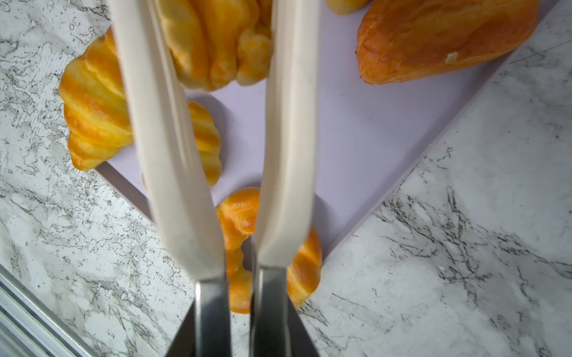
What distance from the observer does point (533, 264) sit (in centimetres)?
24.0

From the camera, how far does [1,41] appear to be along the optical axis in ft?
0.71

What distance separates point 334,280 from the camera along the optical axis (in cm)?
25.0

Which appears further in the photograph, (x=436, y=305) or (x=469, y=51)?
(x=436, y=305)

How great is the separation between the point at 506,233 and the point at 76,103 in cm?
35.3

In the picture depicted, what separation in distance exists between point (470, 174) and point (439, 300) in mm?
103

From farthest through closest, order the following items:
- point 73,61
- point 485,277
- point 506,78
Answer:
point 485,277, point 506,78, point 73,61

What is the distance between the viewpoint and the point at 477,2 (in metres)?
0.17

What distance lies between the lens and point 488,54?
0.619 feet

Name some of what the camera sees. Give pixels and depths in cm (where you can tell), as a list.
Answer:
- golden puff (218, 13)
- darker orange croissant (451, 8): 17.0 cm

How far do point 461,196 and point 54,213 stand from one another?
0.40 m

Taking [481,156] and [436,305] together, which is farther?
[436,305]

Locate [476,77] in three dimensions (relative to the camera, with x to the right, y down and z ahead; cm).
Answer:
(13.8, -7.1, 21.0)

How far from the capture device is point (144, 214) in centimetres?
23.4

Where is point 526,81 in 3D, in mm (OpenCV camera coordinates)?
(172, -68, 214)

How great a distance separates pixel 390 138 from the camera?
220 millimetres

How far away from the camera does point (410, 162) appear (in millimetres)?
222

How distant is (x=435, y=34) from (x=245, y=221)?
18.4 cm
